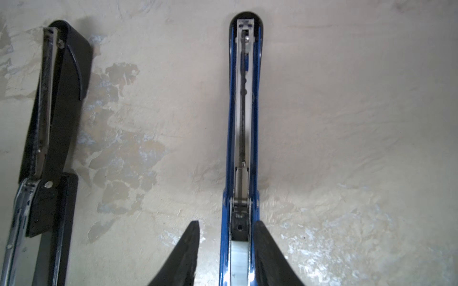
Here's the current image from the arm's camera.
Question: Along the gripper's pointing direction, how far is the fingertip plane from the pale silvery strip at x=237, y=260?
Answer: Looks like 8 mm.

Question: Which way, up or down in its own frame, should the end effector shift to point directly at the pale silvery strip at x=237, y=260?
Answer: The gripper should go down.

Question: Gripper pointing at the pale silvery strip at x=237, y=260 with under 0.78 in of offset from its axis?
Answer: nope

